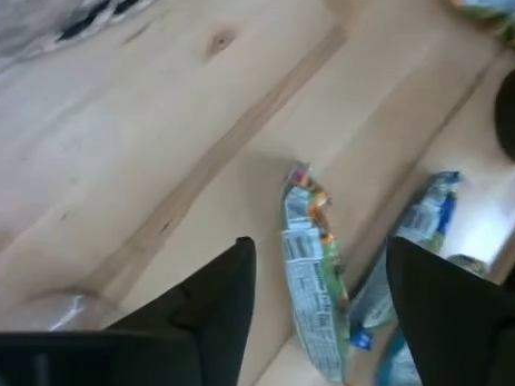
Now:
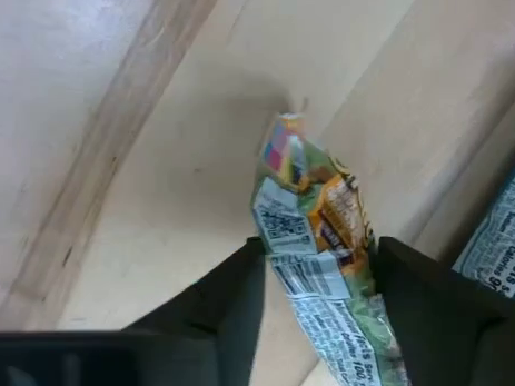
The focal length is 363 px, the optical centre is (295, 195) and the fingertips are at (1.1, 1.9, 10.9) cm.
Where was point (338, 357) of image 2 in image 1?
[309, 313]
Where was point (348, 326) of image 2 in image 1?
[319, 285]
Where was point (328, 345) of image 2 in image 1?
[304, 303]
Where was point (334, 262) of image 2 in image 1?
[318, 236]
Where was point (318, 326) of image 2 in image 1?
[300, 288]
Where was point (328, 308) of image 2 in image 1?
[309, 270]
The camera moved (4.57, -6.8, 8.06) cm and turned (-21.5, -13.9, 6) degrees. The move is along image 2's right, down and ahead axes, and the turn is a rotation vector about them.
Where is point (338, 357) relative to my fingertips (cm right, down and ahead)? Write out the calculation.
In image 1: (309, 313)
Lens distortion: small
Corrected for the turn = (309, 313) rotated by (21.5, 13.9, -6) degrees = (403, 168)
Parallax in y = 168 - 357 = -189 px
Pixels from centre = 168 - 195 = -27 px
Depth = (focal length * move down - pixels from centre * move ahead) / parallax = (363 * (-6.8) - (-27) * 8.06) / (-189) = (-2468.4 - (-217.62)) / (-189) = -2250.78 / (-189) = 11.9 cm
Right of the camera = (x - centre x) * depth / focal length = (338 - 295) * 11.9 / 363 = 1.4 cm
Down from the camera = (y - centre y) * depth / focal length = (357 - 195) * 11.9 / 363 = 5.3 cm
From the fingertips = (right, down, depth) - fingertips = (1.4, 5.3, 11.9) - (1.1, 1.9, 10.9) = (0.3, 3.4, 1.0) cm
Is that point where the fingertips would close? no
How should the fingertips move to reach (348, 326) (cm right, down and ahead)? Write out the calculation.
In image 1: (319, 285)
Lens distortion: small
Corrected for the turn = (319, 285) rotated by (21.5, 13.9, -6) degrees = (413, 139)
Parallax in y = 139 - 326 = -187 px
Pixels from centre = 139 - 195 = -56 px
Depth = (focal length * move down - pixels from centre * move ahead) / parallax = (363 * (-6.8) - (-56) * 8.06) / (-187) = (-2468.4 - (-451.36)) / (-187) = -2017.04 / (-187) = 10.8 cm
Right of the camera = (x - centre x) * depth / focal length = (348 - 295) * 10.8 / 363 = 1.6 cm
Down from the camera = (y - centre y) * depth / focal length = (326 - 195) * 10.8 / 363 = 3.9 cm
From the fingertips = (right, down, depth) - fingertips = (1.6, 3.9, 10.8) - (1.1, 1.9, 10.9) = (0.5, 2.0, -0.1) cm
Is that point where the fingertips would close? no
